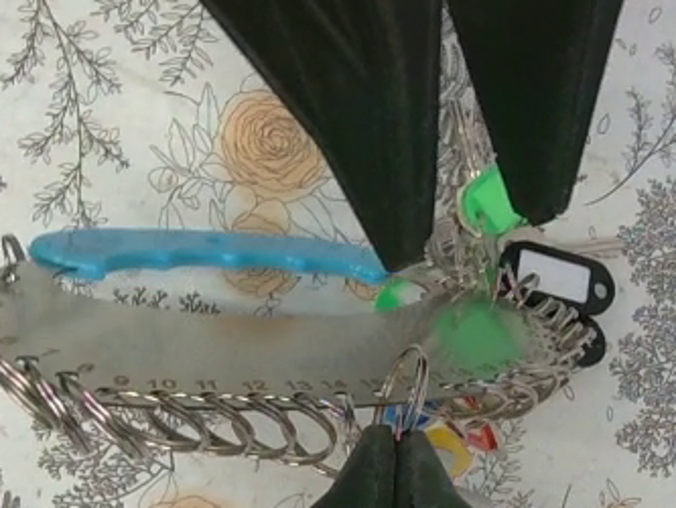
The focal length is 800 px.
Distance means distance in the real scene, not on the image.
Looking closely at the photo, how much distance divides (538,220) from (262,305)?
0.453 feet

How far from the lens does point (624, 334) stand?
0.302 m

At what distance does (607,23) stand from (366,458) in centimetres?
8.7

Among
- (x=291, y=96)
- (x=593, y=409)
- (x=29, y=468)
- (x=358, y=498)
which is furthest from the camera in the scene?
(x=593, y=409)

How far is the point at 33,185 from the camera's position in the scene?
0.907ft

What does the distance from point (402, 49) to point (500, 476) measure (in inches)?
8.10

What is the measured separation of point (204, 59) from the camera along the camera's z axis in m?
0.291

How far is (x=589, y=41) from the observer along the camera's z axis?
14.2cm

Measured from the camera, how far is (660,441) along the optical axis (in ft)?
0.979

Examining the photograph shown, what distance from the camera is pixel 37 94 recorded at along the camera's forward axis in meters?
0.281

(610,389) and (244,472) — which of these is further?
(610,389)

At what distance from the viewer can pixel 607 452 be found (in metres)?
0.295

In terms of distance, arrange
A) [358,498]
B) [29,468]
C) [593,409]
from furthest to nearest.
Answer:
[593,409] → [29,468] → [358,498]

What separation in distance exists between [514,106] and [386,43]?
4.7 cm

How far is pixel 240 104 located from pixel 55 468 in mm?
139

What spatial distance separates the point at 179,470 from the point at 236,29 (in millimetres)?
168

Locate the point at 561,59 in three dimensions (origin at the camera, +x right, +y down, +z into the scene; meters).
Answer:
(0.040, -0.035, 0.145)

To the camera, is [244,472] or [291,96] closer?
[291,96]

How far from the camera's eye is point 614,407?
0.975 feet

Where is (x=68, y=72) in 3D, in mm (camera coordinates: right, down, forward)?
(-90, -60, 283)

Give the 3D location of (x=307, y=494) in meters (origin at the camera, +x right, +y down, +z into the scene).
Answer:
(-0.011, 0.085, 0.276)

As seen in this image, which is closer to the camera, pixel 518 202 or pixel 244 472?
pixel 518 202

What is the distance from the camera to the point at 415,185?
136 mm
